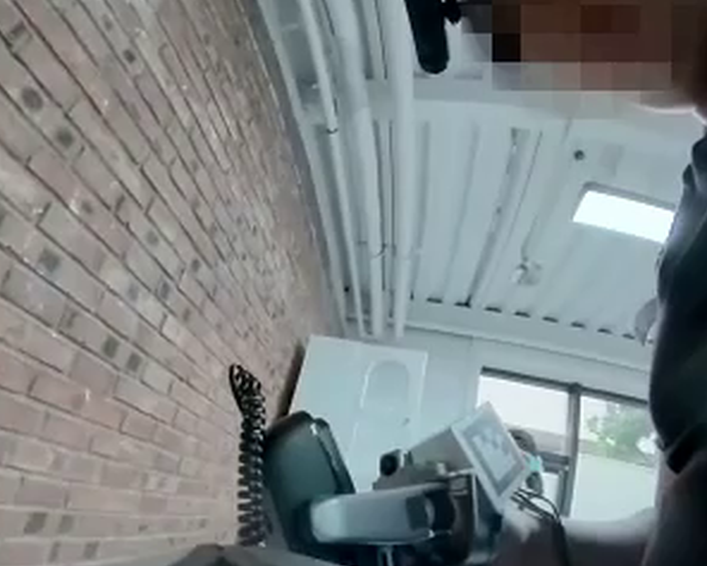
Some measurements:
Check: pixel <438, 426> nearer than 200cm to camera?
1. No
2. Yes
1.
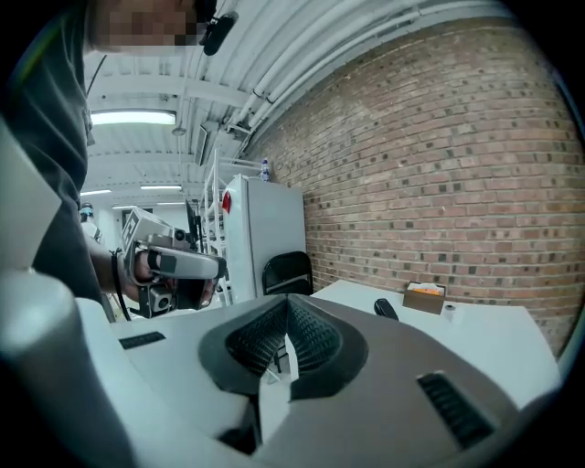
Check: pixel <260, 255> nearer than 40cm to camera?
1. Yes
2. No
2.
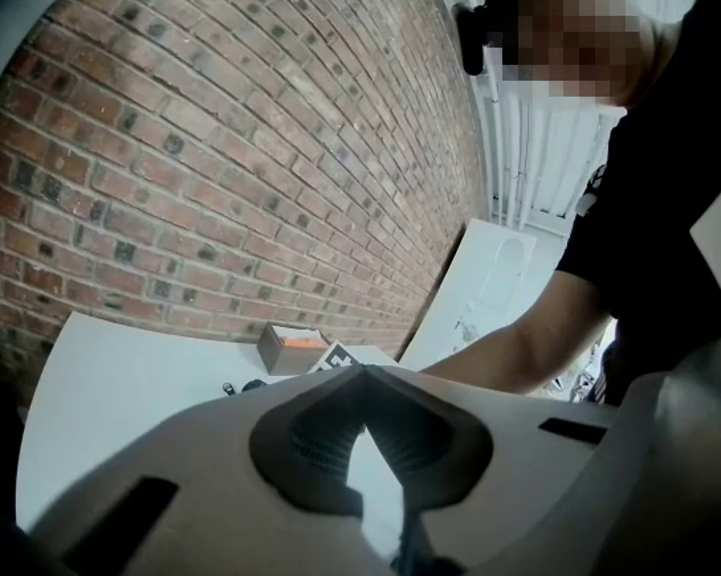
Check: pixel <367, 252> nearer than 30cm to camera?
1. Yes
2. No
2.
